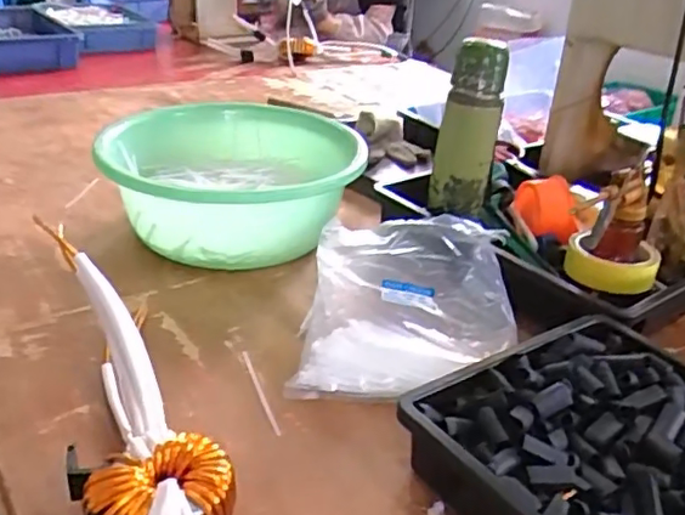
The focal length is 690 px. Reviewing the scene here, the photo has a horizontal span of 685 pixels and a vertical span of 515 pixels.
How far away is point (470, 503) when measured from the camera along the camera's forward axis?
1.632ft

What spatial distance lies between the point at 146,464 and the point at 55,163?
708 mm

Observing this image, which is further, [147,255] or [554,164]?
[554,164]

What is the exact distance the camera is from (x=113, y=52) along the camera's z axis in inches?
67.17

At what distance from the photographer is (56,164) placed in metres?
1.034

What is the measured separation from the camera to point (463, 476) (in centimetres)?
49.7

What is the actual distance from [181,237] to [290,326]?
16.0 cm

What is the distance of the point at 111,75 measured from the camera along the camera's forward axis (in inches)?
62.55

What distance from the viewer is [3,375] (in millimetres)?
596

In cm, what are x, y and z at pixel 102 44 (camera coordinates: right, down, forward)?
(-59.0, -52.4, 168.5)

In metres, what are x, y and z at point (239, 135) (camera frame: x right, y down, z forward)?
(-0.142, -0.169, 0.947)

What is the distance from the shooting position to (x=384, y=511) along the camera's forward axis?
495 mm

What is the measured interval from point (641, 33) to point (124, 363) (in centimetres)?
73.9

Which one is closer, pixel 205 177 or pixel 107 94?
pixel 205 177

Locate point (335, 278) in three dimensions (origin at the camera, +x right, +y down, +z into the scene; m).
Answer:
(-0.007, 0.021, 0.680)

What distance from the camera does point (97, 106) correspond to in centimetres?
128.9

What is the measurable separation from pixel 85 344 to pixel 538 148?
72.4cm

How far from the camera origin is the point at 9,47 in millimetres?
1524

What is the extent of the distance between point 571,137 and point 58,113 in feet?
2.944

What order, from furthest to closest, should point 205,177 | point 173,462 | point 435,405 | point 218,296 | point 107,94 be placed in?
point 107,94 > point 205,177 > point 218,296 > point 435,405 > point 173,462

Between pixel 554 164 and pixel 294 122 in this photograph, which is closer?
pixel 294 122

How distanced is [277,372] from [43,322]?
0.787 ft

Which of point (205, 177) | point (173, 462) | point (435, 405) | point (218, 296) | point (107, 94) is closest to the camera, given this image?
point (173, 462)
